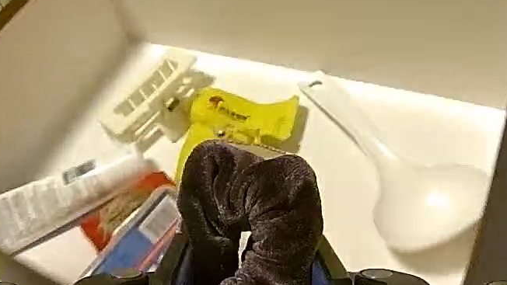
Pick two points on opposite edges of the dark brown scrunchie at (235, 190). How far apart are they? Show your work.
Actual span ≈ 2.8 cm
Edge pixels: (191, 250), (317, 242)
Span in pixels = √((317 − 191)² + (250 − 242)²) = 126 px
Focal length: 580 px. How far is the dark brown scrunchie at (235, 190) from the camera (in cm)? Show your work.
Distance = focal length × actual span ÷ span in pixels = 580 × 2.8 ÷ 126 = 12.9 cm
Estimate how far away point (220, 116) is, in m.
0.419
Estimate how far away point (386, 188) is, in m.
0.346
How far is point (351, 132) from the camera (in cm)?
38.3
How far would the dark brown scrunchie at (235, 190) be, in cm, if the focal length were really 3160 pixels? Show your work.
Distance = focal length × actual span ÷ span in pixels = 3160 × 2.8 ÷ 126 = 70.2 cm
